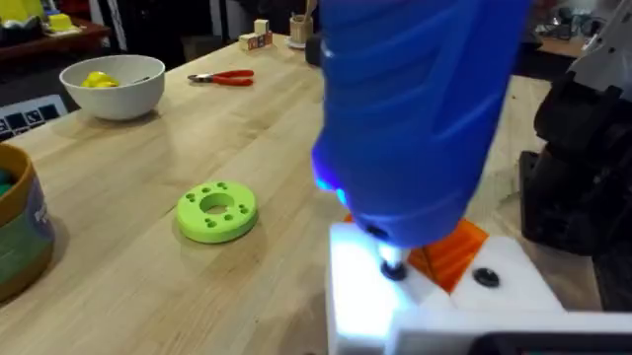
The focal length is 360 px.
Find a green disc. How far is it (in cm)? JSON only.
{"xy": [215, 208], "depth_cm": 42.1}
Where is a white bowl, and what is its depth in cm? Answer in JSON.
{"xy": [125, 102], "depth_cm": 54.7}
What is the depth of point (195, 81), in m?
0.744
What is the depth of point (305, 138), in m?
0.571
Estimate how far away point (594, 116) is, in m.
0.357
